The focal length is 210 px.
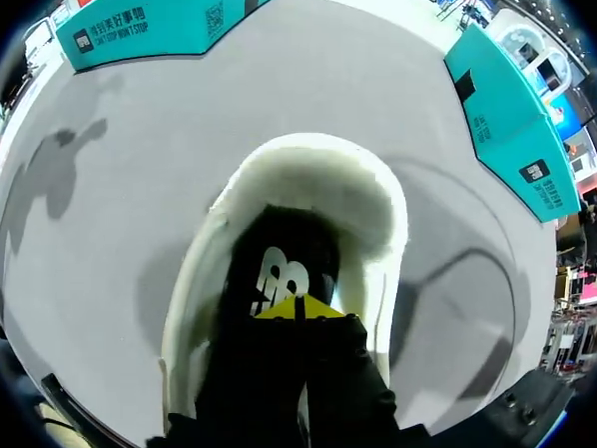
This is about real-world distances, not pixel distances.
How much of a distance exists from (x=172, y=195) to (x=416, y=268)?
22.0cm

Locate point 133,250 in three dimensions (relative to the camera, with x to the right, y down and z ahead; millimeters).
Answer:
(-136, 23, 134)

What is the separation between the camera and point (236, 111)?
6.78 inches

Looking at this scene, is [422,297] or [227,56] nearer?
[422,297]

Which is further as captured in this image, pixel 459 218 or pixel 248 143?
pixel 459 218

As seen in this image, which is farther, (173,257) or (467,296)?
(467,296)

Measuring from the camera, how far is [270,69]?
19.0 cm

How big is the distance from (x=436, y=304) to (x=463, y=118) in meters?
0.295

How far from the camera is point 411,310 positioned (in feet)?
0.526

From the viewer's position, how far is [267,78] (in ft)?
0.610

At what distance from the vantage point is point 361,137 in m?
0.187

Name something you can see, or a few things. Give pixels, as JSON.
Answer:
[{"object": "shoe", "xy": [315, 169]}, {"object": "black insole", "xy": [275, 250]}]

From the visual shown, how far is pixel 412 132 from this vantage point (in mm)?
202

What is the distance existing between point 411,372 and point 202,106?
331 mm

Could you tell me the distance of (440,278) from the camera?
6.73 inches

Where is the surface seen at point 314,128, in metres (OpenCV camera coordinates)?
(0.015, -0.087, 0.180)

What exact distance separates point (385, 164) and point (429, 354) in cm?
19.8

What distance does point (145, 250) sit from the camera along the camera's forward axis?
0.136 meters
